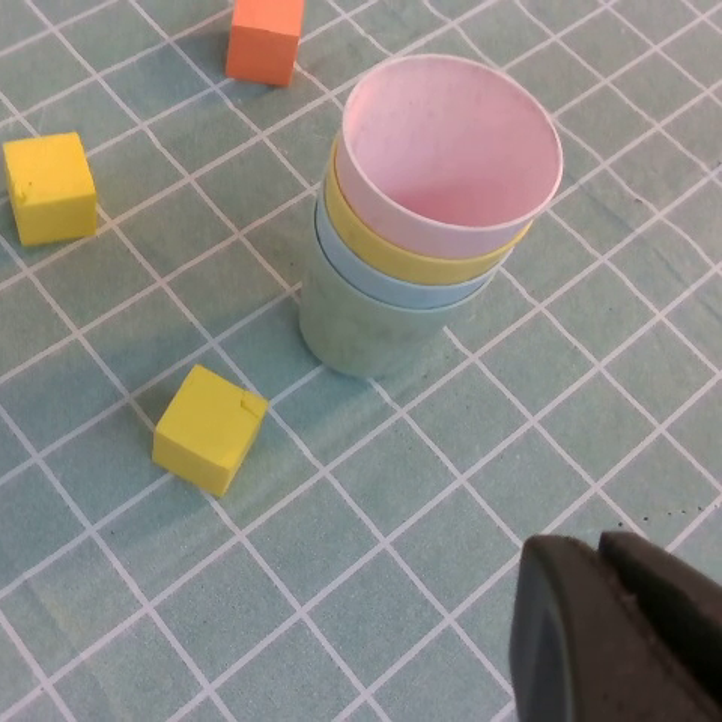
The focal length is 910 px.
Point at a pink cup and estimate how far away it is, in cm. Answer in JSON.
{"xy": [448, 154], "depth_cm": 35.9}
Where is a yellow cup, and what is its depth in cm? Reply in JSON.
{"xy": [385, 256], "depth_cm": 32.8}
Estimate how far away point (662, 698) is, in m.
0.079
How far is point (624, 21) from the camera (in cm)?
55.5
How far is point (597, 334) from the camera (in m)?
0.454
